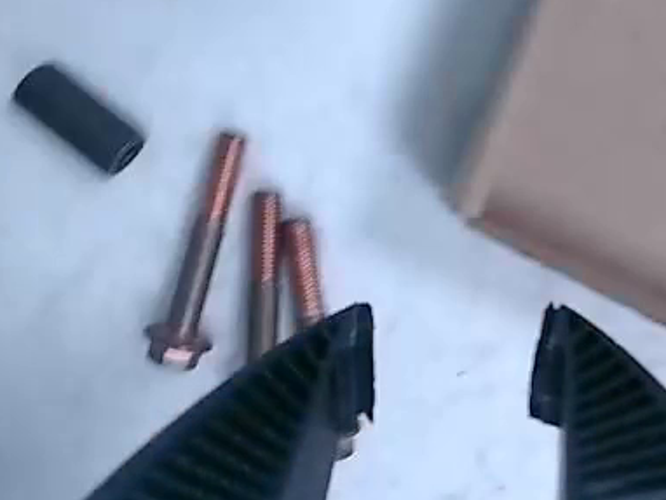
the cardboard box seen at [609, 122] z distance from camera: 24.9 centimeters.
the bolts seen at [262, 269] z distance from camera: 26.0 centimeters.
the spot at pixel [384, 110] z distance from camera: 25.5 centimeters.
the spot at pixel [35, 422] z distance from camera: 27.9 centimeters.
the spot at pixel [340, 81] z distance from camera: 25.5 centimeters.
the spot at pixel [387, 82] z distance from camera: 25.4 centimeters.
